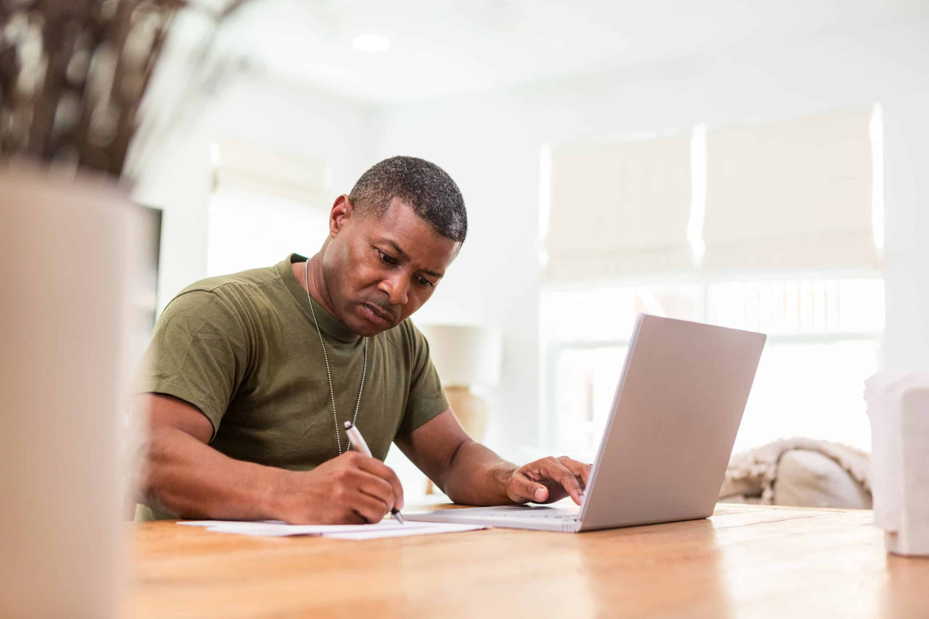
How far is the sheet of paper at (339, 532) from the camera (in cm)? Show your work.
Endpoints: (207, 531), (483, 527)
Physical size ~ 31.1 cm
Size in pixels = sqrt((483 - 207)**2 + (531 - 527)**2) = 276 px
Focal length ~ 900 px
Distance from the camera = focal length * physical size / size in pixels = 900 * 31.1 / 276 = 101.4 cm
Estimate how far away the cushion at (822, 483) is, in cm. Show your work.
Endpoints: (773, 490), (871, 495)
Physical size ~ 34.5 cm
Size in pixels = sqrt((871 - 773)**2 + (495 - 490)**2) = 98 px
Distance from the camera = focal length * physical size / size in pixels = 900 * 34.5 / 98 = 316.8 cm
